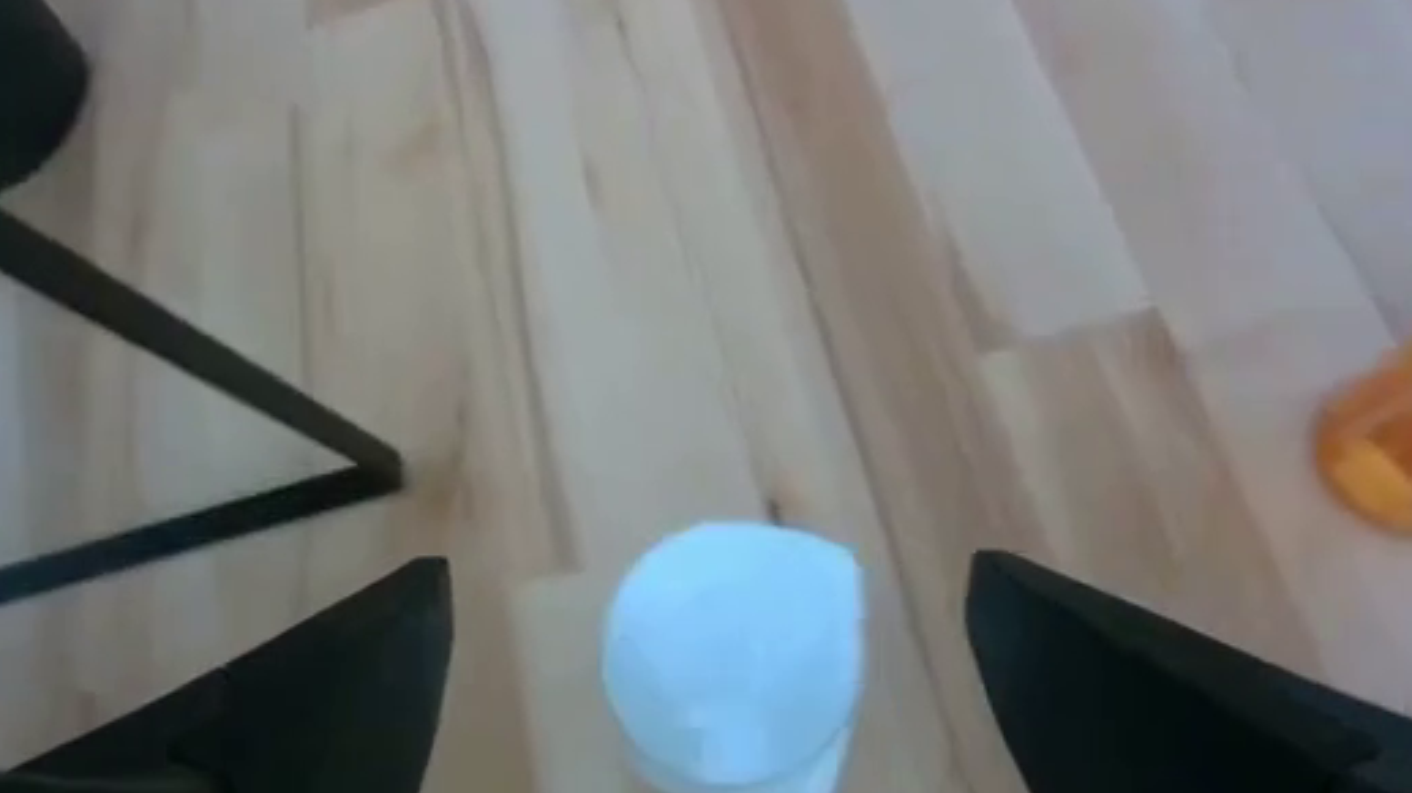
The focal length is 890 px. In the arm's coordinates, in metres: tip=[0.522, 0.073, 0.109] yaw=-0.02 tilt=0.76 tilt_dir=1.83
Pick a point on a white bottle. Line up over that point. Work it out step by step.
White bottle: at (734, 666)
Where the gripper would land: (733, 626)
Gap right in the image ≈ 0.000 m
Gap up in the image ≈ -0.006 m
Image right, in the arm's axes = (cos(yaw), sin(yaw)) = (cos(-0.02), sin(-0.02)) = (1.000, -0.020)
Image up, in the arm's axes = (-sin(yaw), cos(yaw)) = (0.020, 1.000)
Move = gap right × image right + gap up × image up = 0.000 × (1.000, -0.020) + (-0.006) × (0.020, 1.000) = (0.000, -0.006) m
Goal = tip + move = (0.522, 0.073) + (0.000, -0.006) = (0.522, 0.067) m
Distance to move = √(0.000² + (-0.006)²) = 0.006 m
Lined up before the move (within 0.02 m)? 0.006 < 0.02, so yes
